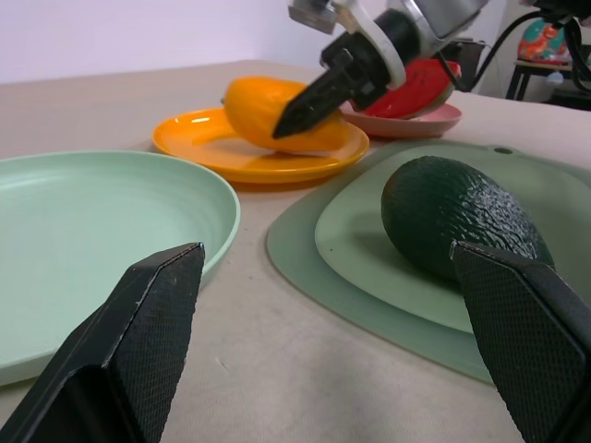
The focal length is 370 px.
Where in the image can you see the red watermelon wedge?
(412,93)

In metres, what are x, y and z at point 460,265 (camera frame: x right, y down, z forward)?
(0.046, 0.012, 0.100)

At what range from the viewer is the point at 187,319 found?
0.088 m

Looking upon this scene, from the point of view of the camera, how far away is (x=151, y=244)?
0.192m

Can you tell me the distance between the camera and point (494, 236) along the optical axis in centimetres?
14.3

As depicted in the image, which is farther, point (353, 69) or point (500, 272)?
point (353, 69)

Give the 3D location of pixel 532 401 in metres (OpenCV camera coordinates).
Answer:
(0.045, 0.034, 0.068)

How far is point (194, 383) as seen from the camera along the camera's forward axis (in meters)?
0.120

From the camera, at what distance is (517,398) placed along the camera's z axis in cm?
7.3

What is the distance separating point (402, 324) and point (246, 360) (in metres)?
0.063

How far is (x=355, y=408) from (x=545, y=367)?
0.066m

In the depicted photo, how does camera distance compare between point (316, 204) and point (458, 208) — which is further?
point (316, 204)

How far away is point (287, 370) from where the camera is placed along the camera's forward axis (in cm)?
12.6

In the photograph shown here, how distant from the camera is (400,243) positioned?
168mm

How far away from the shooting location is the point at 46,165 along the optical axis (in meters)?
0.238

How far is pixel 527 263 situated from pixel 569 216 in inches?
8.41

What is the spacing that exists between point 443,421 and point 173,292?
0.304 feet

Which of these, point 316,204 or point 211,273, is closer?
point 211,273
